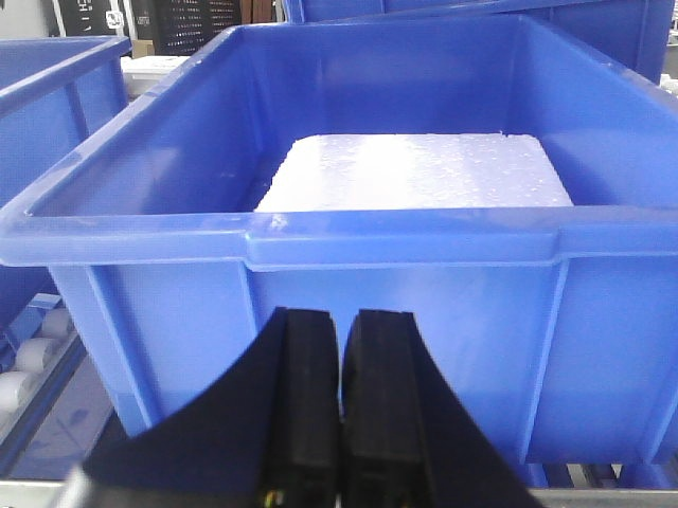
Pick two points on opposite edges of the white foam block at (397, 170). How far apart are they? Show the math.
Actual span ≈ 23.8 cm
Edges: (276, 173), (553, 168)
Span in the image = √((553 − 276)² + (173 − 168)²) = 277 px
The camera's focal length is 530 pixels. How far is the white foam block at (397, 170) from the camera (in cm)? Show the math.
Distance from the camera = focal length × actual span / span in the image = 530 × 23.8 / 277 = 45.5 cm
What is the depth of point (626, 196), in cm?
34.2
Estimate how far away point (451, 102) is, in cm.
63.3
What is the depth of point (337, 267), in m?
0.209
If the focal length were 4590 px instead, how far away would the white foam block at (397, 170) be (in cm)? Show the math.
Distance from the camera = focal length × actual span / span in the image = 4590 × 23.8 / 277 = 394.4 cm
